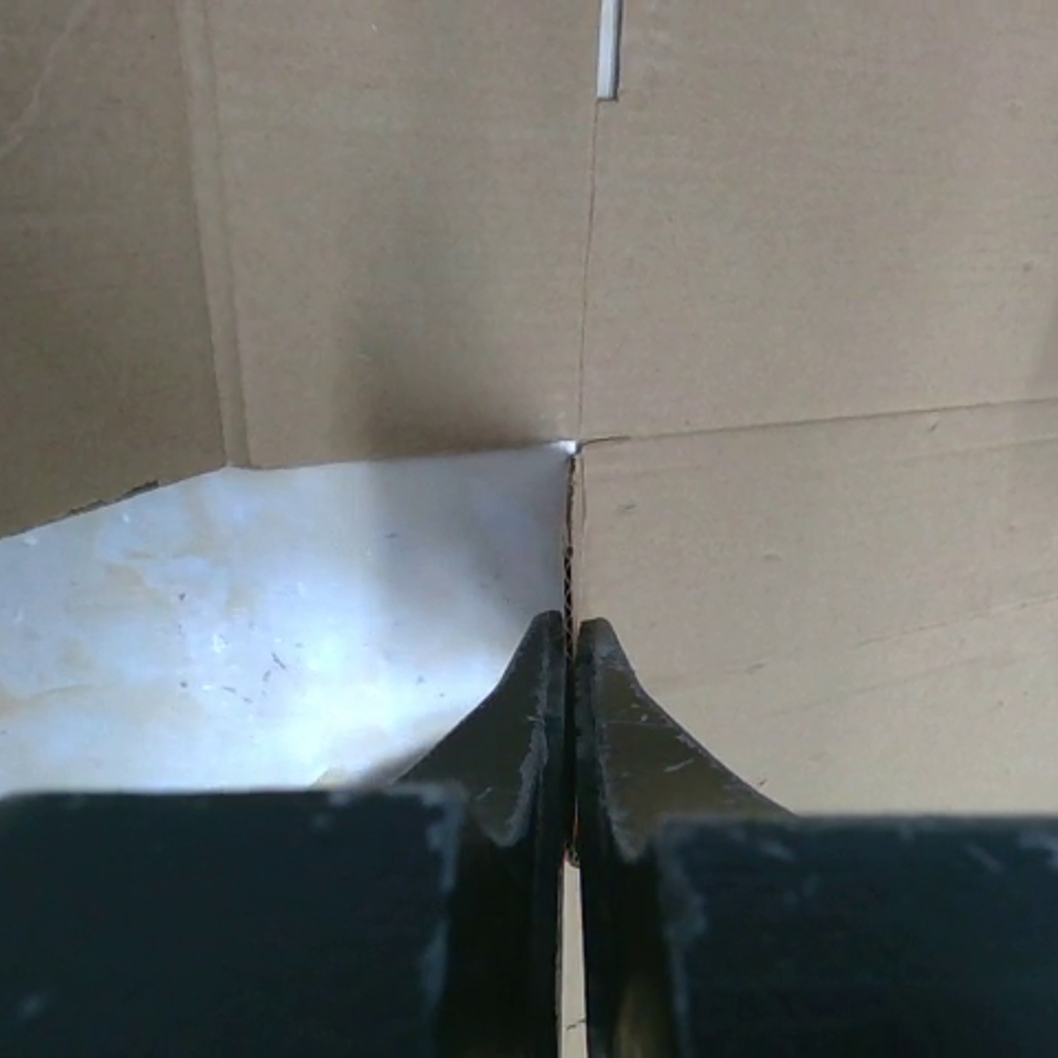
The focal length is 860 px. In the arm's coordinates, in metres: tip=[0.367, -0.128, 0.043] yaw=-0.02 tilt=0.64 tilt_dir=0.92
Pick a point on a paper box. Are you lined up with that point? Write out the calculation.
Paper box: at (854, 265)
Spot straight below the gripper: (527, 578)
Error right in the picture: about 0.072 m
Error up in the picture: about 0.058 m
Picture right, in the arm's axes = (cos(yaw), sin(yaw)) = (cos(-0.02), sin(-0.02)) = (1.000, -0.020)
Picture up, in the arm's axes = (-sin(yaw), cos(yaw)) = (0.020, 1.000)
Move = error right * picture right + error up * picture up = 0.072 * (1.000, -0.020) + 0.058 * (0.020, 1.000) = (0.073, 0.057) m
New position = tip + move = (0.367, -0.128) + (0.073, 0.057) = (0.440, -0.071) m
Length of the move = sqrt(0.073^2 + 0.057^2) = 0.093 m
Lined up (within 0.02 m)? 0.093 >= 0.02, so no
